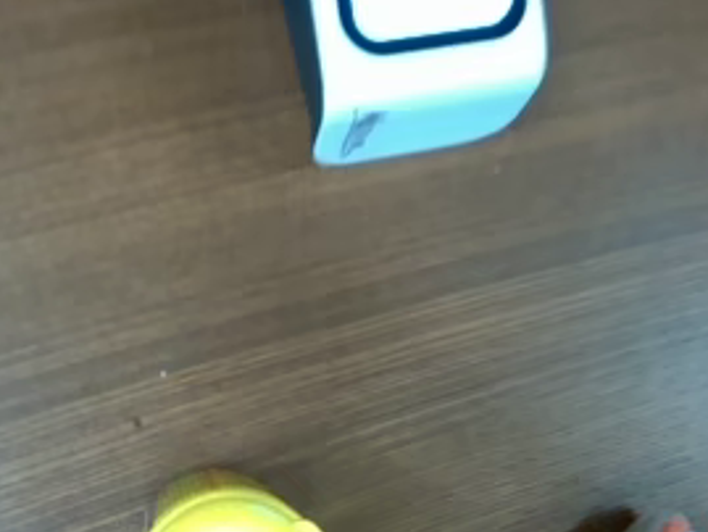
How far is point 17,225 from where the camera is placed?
1.074ft

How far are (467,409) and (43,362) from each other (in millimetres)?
169

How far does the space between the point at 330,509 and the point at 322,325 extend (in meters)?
0.07

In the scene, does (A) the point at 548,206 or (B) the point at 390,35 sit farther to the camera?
(A) the point at 548,206

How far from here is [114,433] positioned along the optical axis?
1.063 feet

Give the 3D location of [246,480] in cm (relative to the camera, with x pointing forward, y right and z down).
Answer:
(32.7, -4.1, 8.1)

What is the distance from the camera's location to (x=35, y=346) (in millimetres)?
322

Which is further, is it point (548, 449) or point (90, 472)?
point (548, 449)

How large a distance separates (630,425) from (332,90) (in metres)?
0.19

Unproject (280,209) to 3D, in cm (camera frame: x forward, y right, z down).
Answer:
(35.1, -3.1, -2.4)

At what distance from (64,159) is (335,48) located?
0.12 meters

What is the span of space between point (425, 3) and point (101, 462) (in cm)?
20.7

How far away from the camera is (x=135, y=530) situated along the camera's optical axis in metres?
0.32

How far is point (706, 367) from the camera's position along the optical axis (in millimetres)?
383

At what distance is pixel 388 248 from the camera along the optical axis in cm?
35.9

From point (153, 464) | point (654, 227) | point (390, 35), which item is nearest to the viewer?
point (390, 35)

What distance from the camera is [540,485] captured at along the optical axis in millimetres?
358

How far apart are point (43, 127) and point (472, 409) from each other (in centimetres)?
20.8

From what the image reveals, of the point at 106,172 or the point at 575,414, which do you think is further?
the point at 575,414

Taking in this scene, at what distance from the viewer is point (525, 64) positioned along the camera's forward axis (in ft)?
1.04

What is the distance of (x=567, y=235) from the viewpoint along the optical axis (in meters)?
0.38

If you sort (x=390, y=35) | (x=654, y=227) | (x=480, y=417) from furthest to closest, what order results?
(x=654, y=227)
(x=480, y=417)
(x=390, y=35)

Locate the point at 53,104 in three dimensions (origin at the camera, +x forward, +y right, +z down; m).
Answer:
(0.337, -0.121, -0.065)
